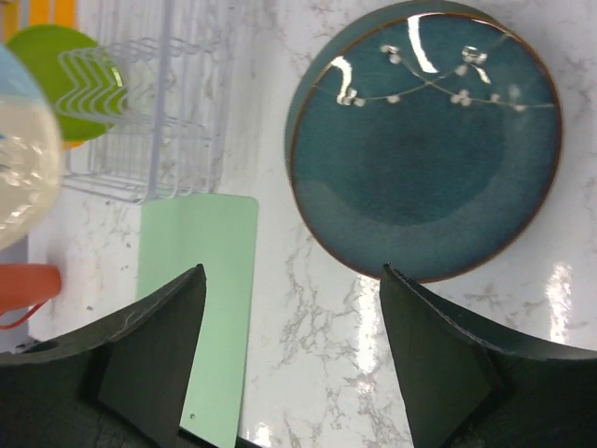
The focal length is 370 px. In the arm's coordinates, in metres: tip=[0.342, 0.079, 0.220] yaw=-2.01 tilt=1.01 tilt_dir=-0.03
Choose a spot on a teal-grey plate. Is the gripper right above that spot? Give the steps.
Teal-grey plate: at (423, 126)
Where the gripper would land: (408, 253)
Error right in the picture ≈ 0.012 m
Error up in the picture ≈ 0.105 m
Picture right, in the arm's axes = (cos(yaw), sin(yaw)) = (cos(-2.01), sin(-2.01)) = (-0.425, -0.905)
Picture up, in the arm's axes = (-sin(yaw), cos(yaw)) = (0.905, -0.425)
Move = error right × picture right + error up × picture up = 0.012 × (-0.425, -0.905) + 0.105 × (0.905, -0.425) = (0.090, -0.055) m
New position = tip + move = (0.342, 0.079) + (0.090, -0.055) = (0.432, 0.024) m
Distance to move = √(0.090² + (-0.055)²) = 0.105 m
Lined up (within 0.02 m)? 0.105 ≥ 0.02, so no
